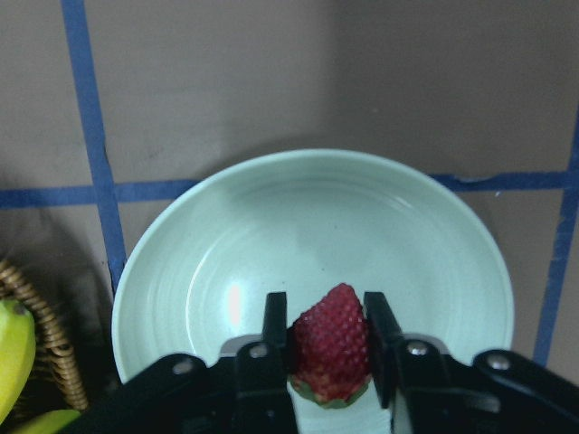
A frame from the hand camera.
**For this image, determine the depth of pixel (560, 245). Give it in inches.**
8.9

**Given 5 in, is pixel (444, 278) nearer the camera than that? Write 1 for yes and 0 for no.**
0

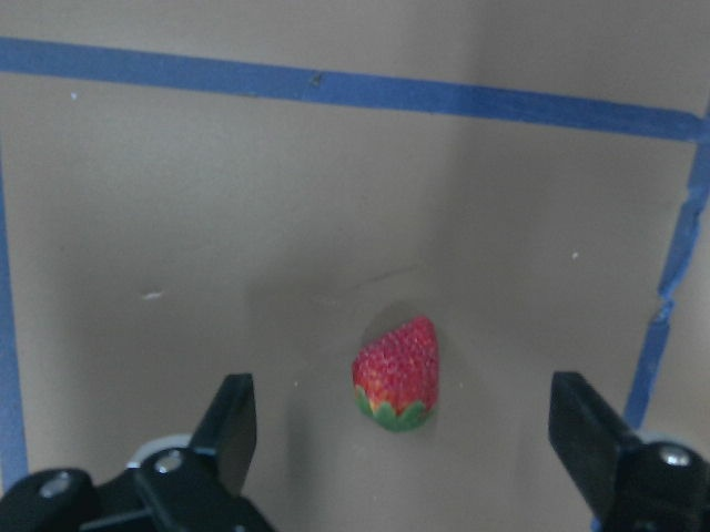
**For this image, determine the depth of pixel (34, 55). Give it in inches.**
6.0

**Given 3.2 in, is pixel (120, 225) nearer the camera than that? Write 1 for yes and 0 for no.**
0

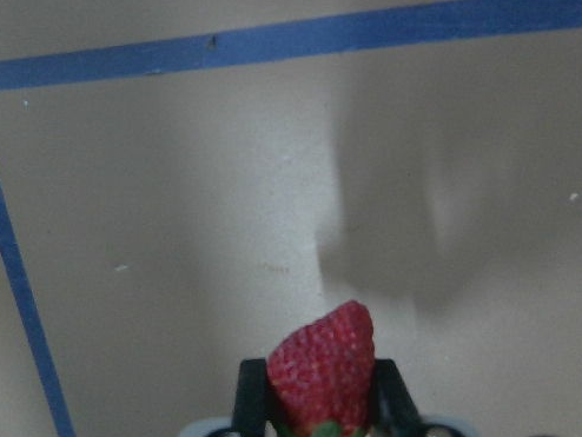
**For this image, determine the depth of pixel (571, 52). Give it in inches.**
5.3

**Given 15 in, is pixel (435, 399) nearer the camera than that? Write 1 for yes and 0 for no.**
1

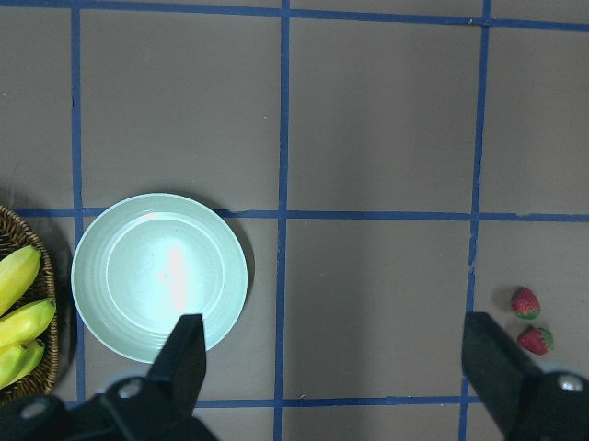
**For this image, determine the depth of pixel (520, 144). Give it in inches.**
20.7

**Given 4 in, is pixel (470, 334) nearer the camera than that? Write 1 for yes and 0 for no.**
0

